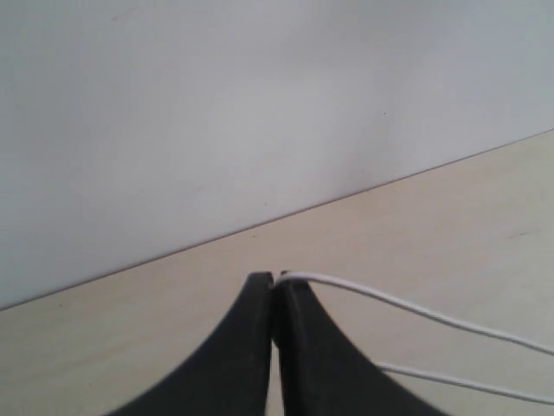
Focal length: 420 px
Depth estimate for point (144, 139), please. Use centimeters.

42.8

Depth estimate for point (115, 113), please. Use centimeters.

39.1

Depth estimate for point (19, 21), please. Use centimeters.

30.9

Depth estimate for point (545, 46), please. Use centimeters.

50.5

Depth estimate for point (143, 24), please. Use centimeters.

33.2

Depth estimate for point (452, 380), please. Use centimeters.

49.2

